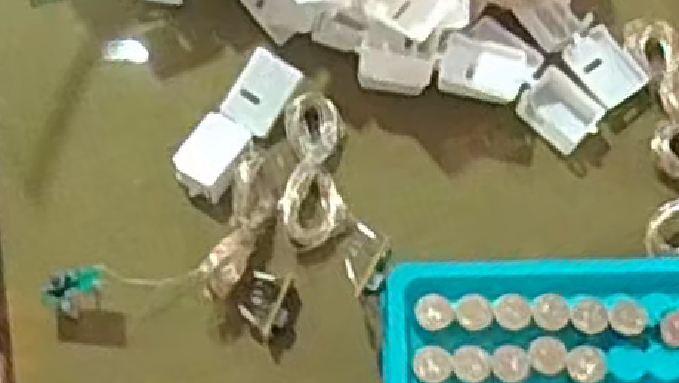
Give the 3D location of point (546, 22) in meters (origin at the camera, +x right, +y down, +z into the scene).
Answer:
(0.075, -0.061, 0.370)

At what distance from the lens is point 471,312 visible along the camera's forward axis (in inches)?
11.94

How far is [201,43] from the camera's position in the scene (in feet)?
1.219

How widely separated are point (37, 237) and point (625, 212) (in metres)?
0.197

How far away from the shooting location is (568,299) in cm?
30.6

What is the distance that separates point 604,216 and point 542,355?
0.219 feet

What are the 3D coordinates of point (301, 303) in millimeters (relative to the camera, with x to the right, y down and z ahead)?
(-12, 37, 331)

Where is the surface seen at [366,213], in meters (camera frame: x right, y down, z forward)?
(0.009, 0.008, 0.341)

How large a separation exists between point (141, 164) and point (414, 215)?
0.316ft

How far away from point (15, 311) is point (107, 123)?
0.073 metres

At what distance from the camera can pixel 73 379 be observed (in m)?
0.323

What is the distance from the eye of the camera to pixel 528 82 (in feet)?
1.151

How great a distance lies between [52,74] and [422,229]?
14.3 cm

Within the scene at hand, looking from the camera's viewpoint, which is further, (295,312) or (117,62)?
(117,62)

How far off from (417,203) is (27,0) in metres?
0.163

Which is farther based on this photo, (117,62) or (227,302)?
(117,62)

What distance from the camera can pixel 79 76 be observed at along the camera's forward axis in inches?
14.41

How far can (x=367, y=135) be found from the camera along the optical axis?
35.6 centimetres

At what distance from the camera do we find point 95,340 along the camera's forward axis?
0.327m

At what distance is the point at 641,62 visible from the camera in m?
0.356
